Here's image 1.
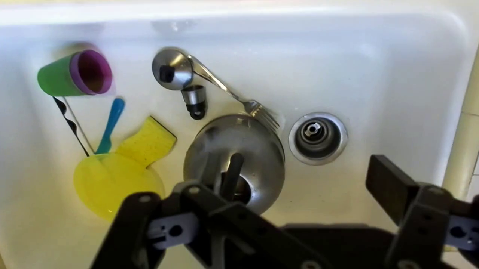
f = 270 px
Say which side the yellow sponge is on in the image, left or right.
Left
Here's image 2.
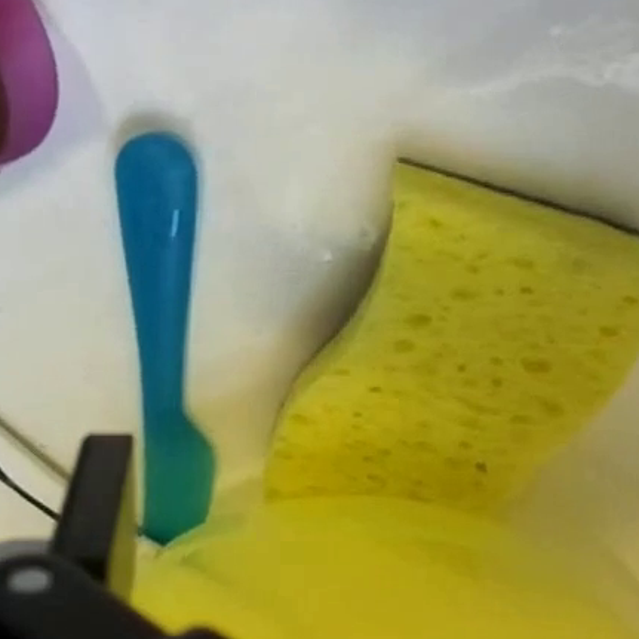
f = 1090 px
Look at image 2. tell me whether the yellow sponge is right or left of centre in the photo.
Right
